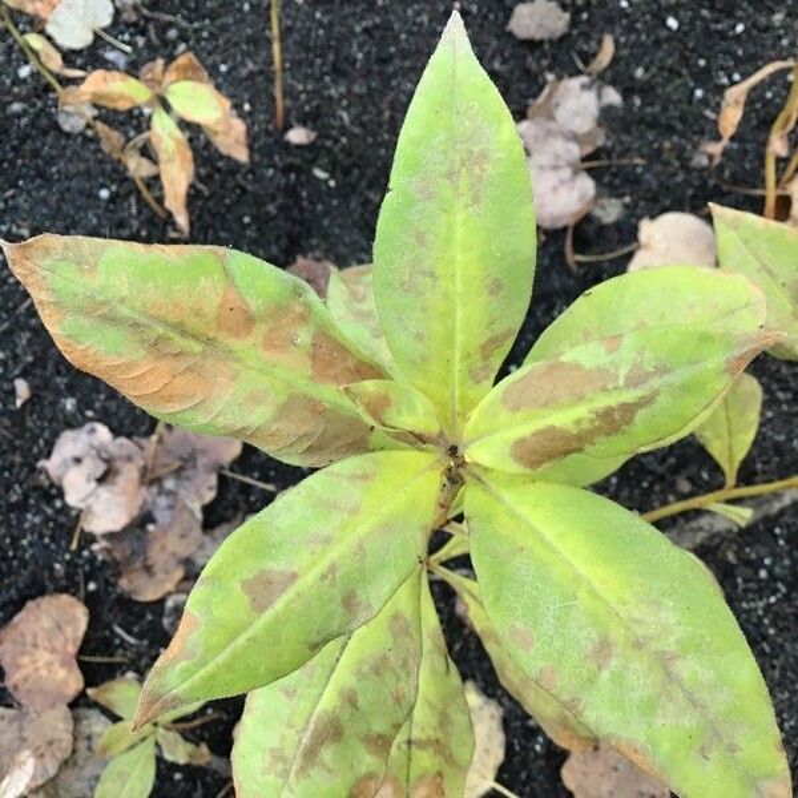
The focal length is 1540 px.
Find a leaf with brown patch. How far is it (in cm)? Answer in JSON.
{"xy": [289, 583], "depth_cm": 29.2}
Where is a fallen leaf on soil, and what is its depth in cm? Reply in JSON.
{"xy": [564, 146], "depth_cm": 45.4}
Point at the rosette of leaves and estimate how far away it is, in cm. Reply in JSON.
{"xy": [164, 127], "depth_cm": 41.2}
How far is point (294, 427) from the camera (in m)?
0.317
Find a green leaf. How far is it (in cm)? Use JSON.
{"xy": [454, 236], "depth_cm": 31.4}
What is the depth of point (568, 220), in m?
0.450
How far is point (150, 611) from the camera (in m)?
0.435
